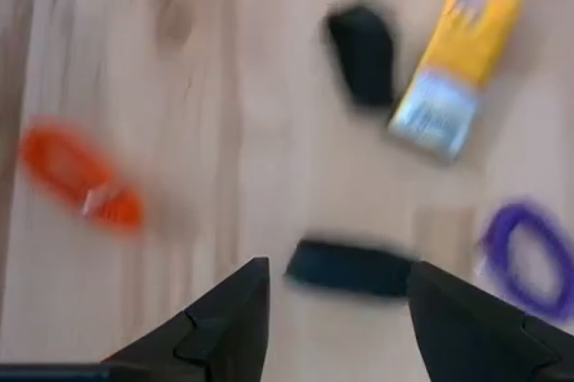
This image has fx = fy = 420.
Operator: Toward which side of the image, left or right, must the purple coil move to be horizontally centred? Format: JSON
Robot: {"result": "left"}
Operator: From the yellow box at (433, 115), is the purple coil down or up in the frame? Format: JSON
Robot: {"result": "down"}
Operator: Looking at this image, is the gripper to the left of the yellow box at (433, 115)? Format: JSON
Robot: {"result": true}
